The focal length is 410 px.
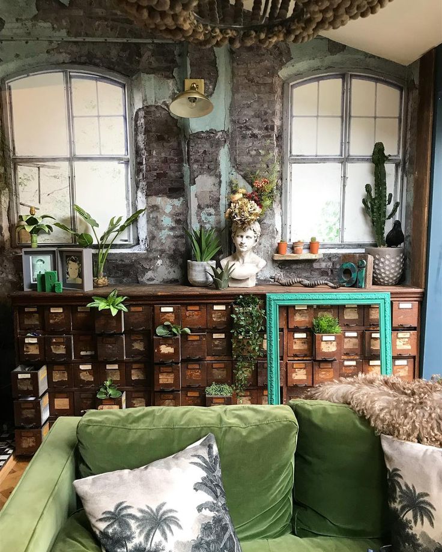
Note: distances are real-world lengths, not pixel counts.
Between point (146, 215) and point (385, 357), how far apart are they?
7.38ft

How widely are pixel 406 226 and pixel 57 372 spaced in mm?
3089

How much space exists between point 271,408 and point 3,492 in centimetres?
209

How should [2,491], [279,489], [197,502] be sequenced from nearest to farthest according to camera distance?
[197,502]
[279,489]
[2,491]

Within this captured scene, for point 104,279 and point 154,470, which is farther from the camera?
point 104,279

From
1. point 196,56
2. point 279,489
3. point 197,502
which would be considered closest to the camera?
point 197,502

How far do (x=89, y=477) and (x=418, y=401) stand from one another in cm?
121

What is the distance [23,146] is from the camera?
11.3ft

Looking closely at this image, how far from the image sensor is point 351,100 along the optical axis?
3521mm

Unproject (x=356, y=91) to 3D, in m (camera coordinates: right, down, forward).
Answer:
(1.17, -1.60, 3.52)

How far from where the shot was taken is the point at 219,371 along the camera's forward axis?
312 cm

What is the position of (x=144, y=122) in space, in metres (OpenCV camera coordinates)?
(-0.65, -1.30, 3.43)

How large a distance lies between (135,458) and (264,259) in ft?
7.54

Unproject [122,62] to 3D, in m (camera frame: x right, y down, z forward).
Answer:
(-0.82, -1.78, 3.39)

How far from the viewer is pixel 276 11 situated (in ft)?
3.61

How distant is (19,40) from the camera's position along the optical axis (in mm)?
3311

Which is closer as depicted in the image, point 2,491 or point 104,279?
point 2,491

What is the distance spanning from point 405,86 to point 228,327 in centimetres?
257

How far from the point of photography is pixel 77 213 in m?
3.52

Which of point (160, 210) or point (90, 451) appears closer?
point (90, 451)

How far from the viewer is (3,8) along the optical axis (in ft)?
10.7

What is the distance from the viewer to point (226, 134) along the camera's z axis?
335cm

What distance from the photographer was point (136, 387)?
10.3ft
